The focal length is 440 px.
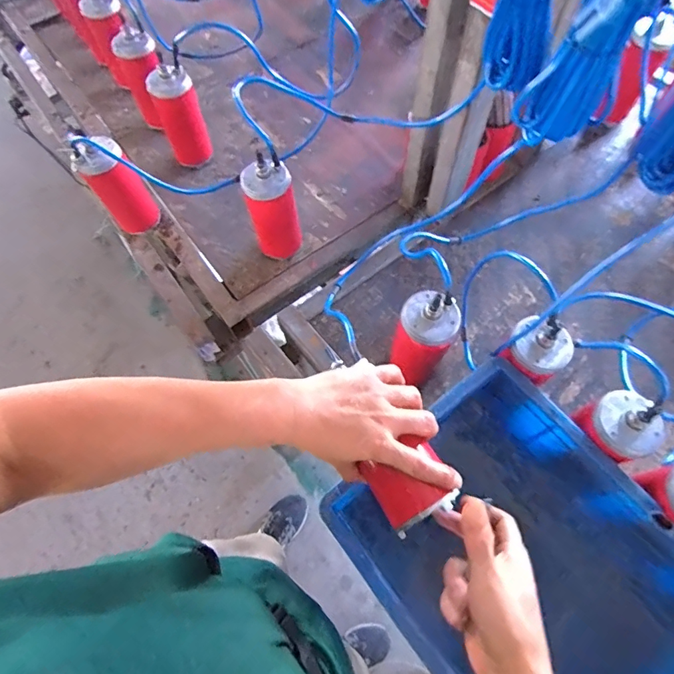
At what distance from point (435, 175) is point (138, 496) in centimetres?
128.4

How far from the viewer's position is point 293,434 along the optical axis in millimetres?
408

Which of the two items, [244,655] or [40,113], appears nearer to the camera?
[244,655]

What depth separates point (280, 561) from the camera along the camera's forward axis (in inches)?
29.00

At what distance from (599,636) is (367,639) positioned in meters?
0.870

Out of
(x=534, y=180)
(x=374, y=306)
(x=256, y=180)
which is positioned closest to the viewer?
(x=256, y=180)

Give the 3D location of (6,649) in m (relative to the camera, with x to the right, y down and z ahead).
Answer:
(-0.159, 0.150, 0.210)

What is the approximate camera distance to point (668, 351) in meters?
0.729

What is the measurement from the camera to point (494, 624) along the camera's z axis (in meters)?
0.355

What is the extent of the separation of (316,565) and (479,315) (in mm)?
944

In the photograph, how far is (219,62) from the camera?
981 millimetres

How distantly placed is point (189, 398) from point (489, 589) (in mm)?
299

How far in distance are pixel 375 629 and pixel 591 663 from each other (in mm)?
843

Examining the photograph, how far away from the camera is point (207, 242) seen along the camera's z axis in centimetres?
81.0

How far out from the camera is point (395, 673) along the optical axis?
1152mm

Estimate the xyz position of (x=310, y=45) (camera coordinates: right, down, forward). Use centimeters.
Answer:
(-5.9, -64.3, 96.2)

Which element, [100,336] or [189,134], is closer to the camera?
[189,134]

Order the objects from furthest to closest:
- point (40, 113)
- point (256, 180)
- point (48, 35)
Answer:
point (40, 113) → point (48, 35) → point (256, 180)

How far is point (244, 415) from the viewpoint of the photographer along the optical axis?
1.281ft

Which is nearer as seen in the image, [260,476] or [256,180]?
[256,180]

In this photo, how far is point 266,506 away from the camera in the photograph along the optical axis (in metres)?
1.393

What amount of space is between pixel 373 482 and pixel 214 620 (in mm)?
203

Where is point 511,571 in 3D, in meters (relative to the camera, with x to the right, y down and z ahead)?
(0.157, 0.211, 0.392)
